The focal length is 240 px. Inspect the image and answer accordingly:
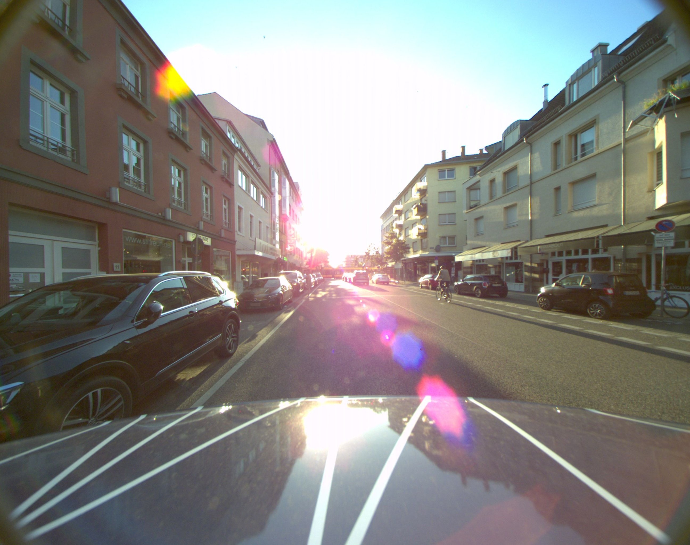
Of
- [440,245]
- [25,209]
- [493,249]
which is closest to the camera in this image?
[25,209]

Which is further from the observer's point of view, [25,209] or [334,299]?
[334,299]

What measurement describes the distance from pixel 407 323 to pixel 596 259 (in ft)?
40.1

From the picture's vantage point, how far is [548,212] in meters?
15.0

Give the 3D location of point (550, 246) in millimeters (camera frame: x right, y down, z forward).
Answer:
(11285, -1569, 13368)

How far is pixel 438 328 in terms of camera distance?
6.93 meters

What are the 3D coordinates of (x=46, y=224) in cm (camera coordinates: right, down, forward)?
(-726, -123, 587)

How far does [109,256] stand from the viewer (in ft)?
23.6

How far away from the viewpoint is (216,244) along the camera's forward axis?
1374 centimetres

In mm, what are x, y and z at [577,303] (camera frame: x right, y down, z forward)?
(8130, 1001, 8509)

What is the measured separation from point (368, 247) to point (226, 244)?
44181 mm

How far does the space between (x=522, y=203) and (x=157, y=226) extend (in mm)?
21301

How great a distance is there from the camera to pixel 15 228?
17.3ft

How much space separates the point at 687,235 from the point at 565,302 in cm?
418

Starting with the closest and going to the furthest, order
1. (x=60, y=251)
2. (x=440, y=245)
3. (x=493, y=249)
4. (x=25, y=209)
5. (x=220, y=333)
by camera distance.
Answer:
(x=220, y=333), (x=25, y=209), (x=60, y=251), (x=493, y=249), (x=440, y=245)

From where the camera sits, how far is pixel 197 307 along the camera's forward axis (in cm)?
389

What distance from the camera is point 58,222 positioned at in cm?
609

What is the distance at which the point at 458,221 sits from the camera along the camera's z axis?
108 ft

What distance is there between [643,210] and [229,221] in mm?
20958

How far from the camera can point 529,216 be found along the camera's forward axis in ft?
53.7

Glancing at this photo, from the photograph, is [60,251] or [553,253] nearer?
[60,251]

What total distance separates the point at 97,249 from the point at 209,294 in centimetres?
550

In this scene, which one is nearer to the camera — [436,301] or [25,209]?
[25,209]
